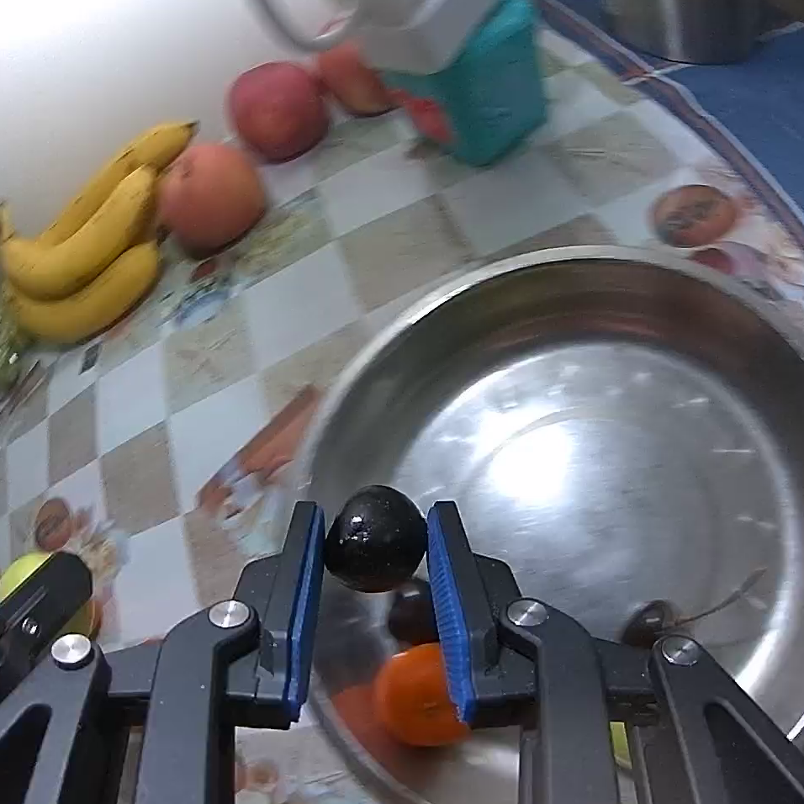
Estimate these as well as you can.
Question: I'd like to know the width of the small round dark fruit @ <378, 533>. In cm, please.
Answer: around 2.2 cm

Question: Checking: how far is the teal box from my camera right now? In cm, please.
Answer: around 24.2 cm

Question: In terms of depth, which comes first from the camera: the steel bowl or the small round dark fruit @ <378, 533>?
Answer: the small round dark fruit

